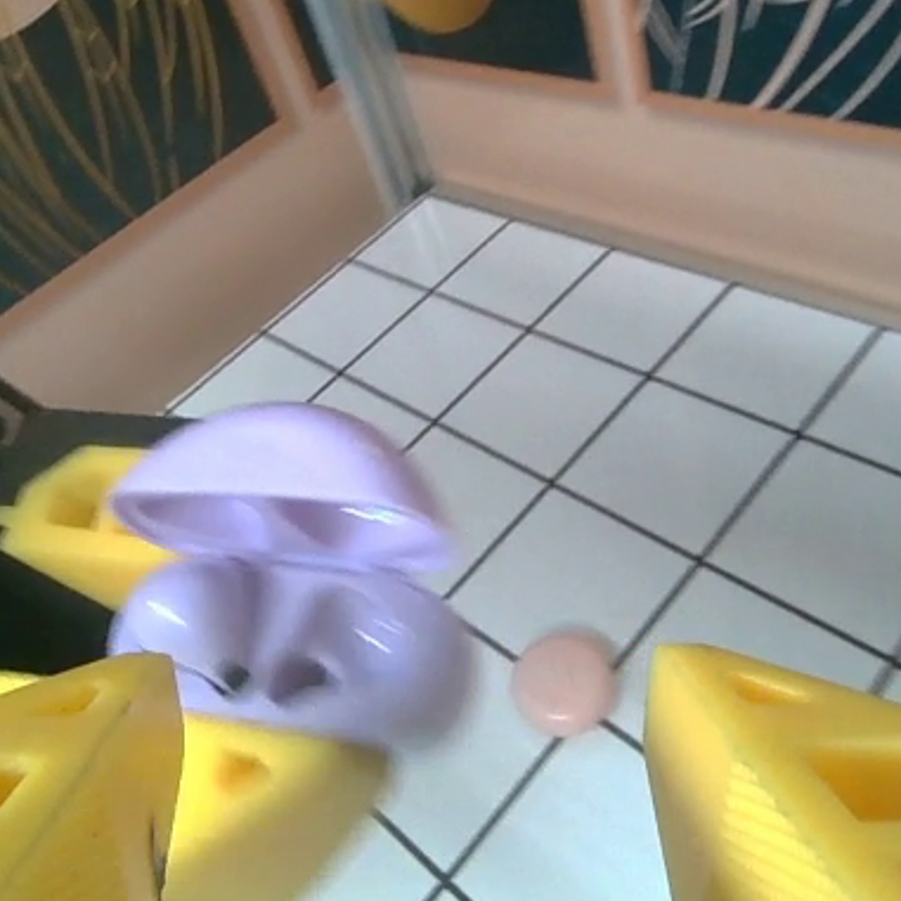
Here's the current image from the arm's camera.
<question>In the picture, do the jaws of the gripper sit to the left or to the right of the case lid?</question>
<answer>Right</answer>
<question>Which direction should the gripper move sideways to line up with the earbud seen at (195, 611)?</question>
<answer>Left</answer>
